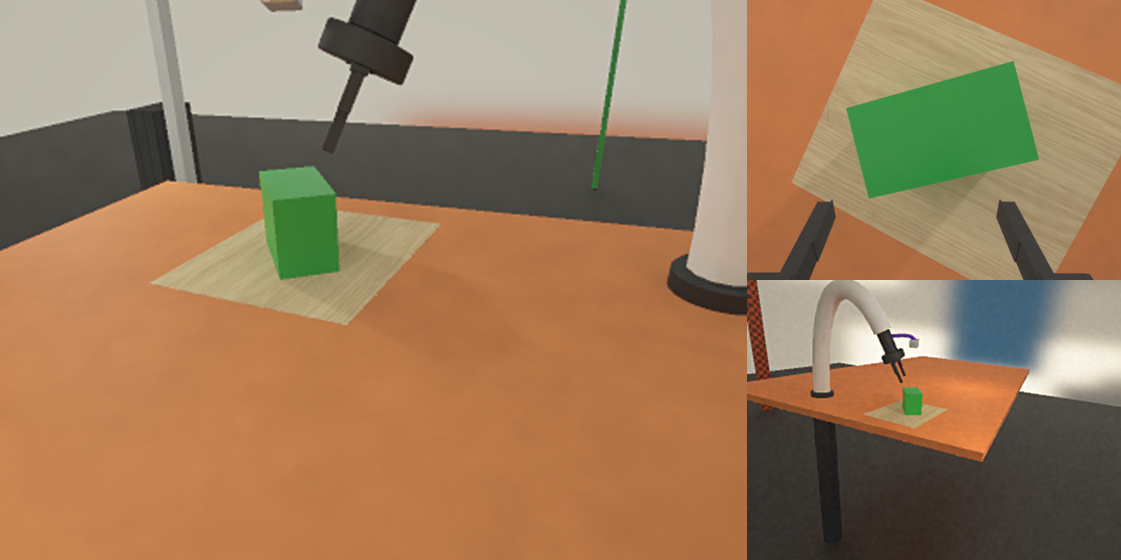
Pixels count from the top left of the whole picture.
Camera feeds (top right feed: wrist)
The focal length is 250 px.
1. Tell me the distance from the camera to the surface at (751, 207). [cm] Reply in plain English.
About 24.3 cm from the camera.
2. Tell me the distance from the camera to the block at (942, 131). [cm] Reply in plain English.
About 15.3 cm from the camera.
3. Tell me the distance from the camera to the surface at (982, 153). [cm] Reply in plain English.
About 15.3 cm from the camera.
